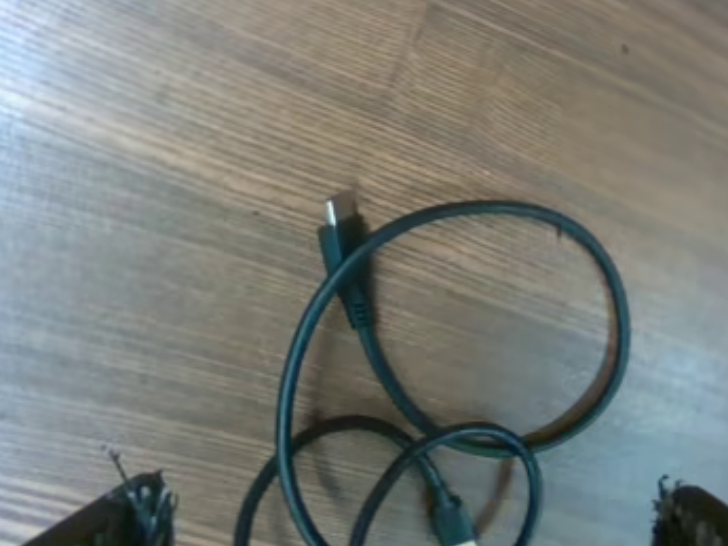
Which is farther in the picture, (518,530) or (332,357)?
(518,530)

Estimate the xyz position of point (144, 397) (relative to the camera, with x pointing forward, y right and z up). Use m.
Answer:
(0.261, -0.080, -0.046)

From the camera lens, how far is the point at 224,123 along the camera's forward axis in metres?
0.256

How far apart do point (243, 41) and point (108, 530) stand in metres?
0.208

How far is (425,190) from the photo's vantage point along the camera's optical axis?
0.895ft

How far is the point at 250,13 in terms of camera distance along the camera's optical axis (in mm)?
254

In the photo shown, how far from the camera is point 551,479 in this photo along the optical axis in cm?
29.7

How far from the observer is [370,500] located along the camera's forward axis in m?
0.279

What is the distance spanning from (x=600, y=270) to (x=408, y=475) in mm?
120

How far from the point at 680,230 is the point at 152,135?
0.736 feet

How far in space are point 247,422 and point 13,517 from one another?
0.087 m

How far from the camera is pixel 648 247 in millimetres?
295

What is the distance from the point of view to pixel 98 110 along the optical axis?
0.248 meters

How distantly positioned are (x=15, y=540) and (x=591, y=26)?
299 mm

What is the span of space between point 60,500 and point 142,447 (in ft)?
0.110

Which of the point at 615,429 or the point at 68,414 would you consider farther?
the point at 615,429

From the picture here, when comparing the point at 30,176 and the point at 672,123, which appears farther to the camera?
the point at 672,123

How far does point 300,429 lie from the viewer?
27.3 cm

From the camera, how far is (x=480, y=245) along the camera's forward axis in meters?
0.280

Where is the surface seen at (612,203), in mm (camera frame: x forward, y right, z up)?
(289, 109, 30)

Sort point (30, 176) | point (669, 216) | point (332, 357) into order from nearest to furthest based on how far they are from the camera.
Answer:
point (30, 176) < point (332, 357) < point (669, 216)

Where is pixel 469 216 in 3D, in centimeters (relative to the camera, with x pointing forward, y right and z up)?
(27.7, 4.3, 2.3)

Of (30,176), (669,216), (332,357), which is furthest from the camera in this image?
(669,216)
